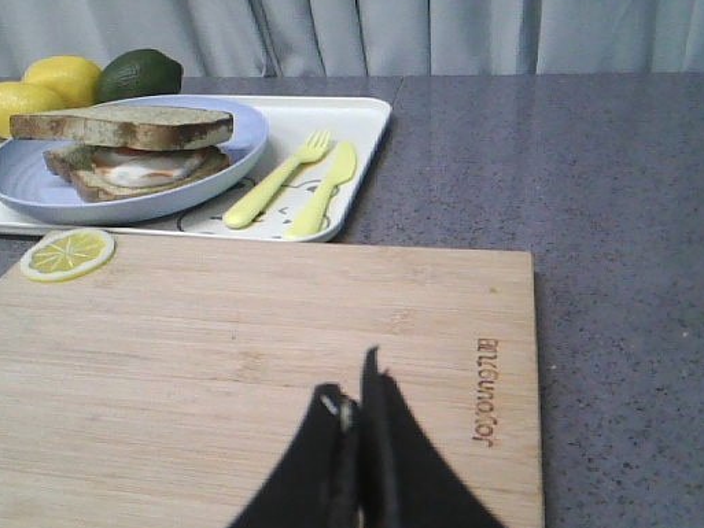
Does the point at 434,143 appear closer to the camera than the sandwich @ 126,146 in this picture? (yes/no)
No

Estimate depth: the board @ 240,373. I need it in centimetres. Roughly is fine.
34 centimetres

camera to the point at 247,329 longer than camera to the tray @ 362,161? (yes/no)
No

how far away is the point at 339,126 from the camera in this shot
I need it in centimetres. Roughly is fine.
63 centimetres

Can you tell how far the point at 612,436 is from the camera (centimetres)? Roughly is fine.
31 centimetres

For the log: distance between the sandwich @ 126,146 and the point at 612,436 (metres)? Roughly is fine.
0.37 metres

